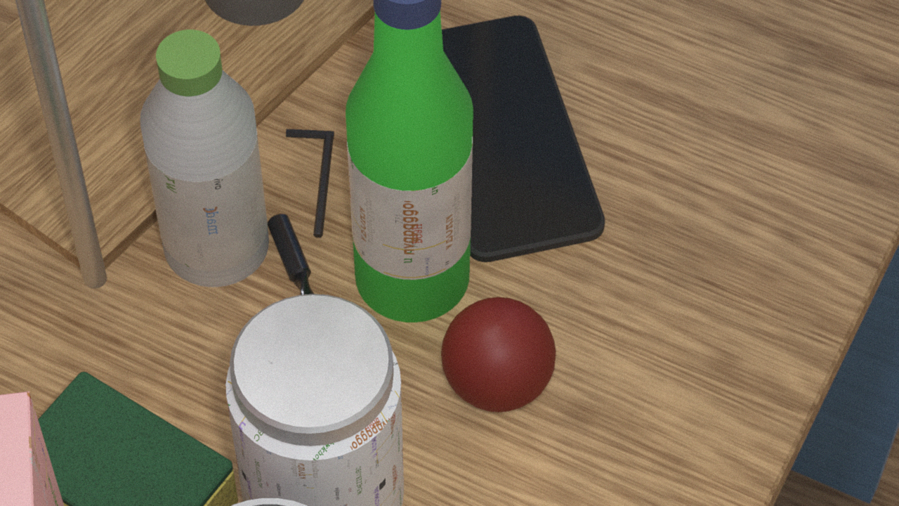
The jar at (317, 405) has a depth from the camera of 94.2 cm.
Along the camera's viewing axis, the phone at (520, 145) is 117.2 cm out.
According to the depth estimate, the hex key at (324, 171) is 116.6 cm from the camera.
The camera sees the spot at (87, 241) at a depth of 109.4 cm.
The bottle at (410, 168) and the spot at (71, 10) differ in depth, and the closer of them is the bottle at (410, 168).
